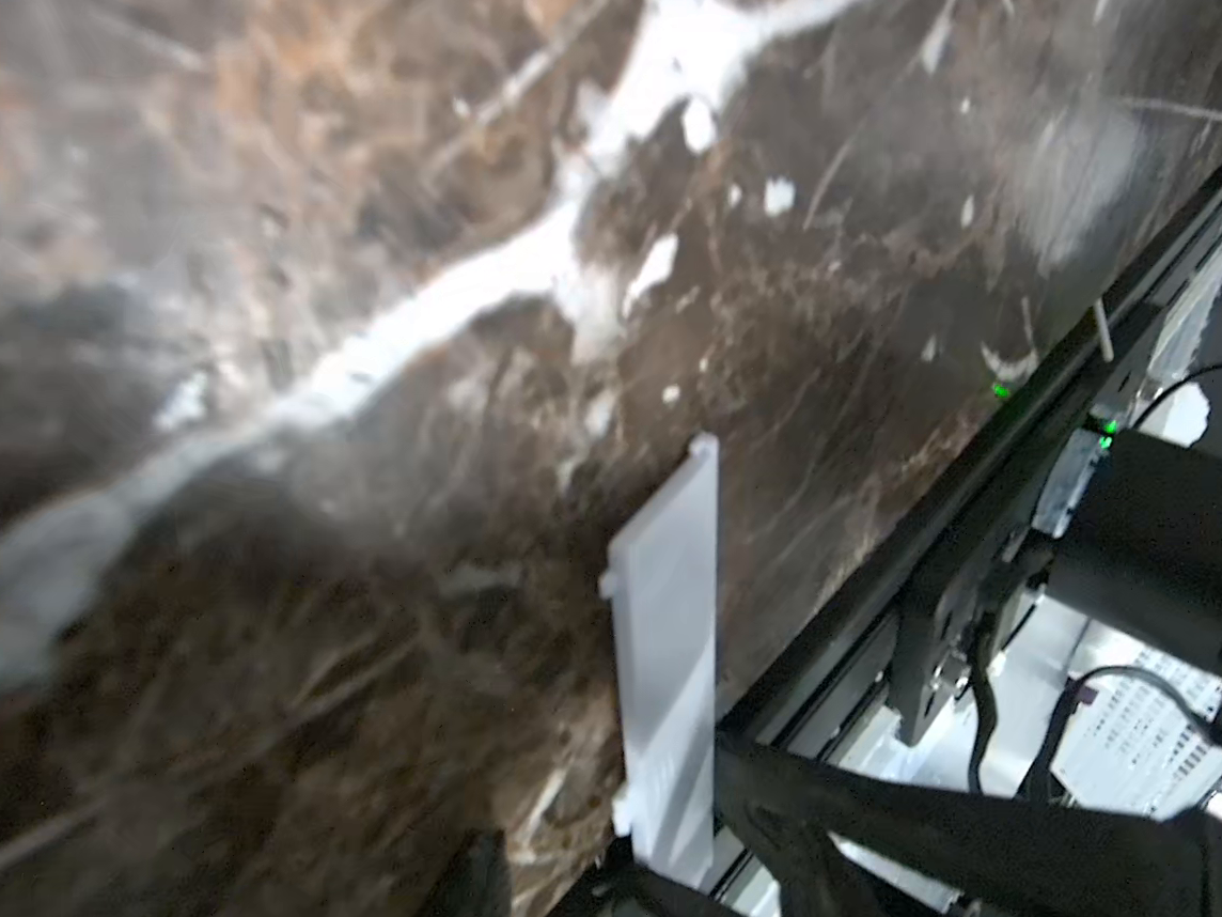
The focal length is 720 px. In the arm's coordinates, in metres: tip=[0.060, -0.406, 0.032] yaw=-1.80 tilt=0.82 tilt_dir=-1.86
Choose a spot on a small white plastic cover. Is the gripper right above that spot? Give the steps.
Small white plastic cover: at (663, 550)
Where the gripper would land: (550, 778)
Error right in the image ≈ 0.020 m
Error up in the image ≈ 0.029 m
Image right, in the arm's axes = (cos(yaw), sin(yaw)) = (cos(-1.80), sin(-1.80)) = (-0.227, -0.974)
Image up, in the arm's axes = (-sin(yaw), cos(yaw)) = (0.974, -0.227)
Move = error right * image right + error up * image up = 0.020 * (-0.227, -0.974) + 0.029 * (0.974, -0.227) = (0.024, -0.026) m
New position = tip + move = (0.060, -0.406) + (0.024, -0.026) = (0.084, -0.432) m
Distance to move = sqrt(0.024^2 + (-0.026)^2) = 0.035 m
Lined up (within 0.02 m)? 0.035 >= 0.02, so no
